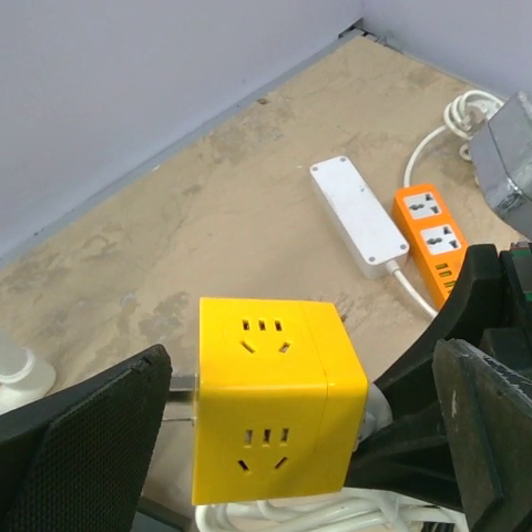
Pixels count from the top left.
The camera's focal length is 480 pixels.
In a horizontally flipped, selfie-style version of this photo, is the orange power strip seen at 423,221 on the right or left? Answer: left
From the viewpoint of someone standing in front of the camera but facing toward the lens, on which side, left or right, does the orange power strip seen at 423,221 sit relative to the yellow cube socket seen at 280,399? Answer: left
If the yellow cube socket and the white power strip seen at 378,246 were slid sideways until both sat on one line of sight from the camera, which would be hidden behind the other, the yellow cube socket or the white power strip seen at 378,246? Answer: the white power strip
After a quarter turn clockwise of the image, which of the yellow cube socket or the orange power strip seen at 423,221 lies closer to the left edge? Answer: the yellow cube socket
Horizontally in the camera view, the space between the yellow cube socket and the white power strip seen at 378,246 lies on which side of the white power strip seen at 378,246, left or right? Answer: left
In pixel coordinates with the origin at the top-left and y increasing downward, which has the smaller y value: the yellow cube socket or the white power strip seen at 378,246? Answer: the white power strip
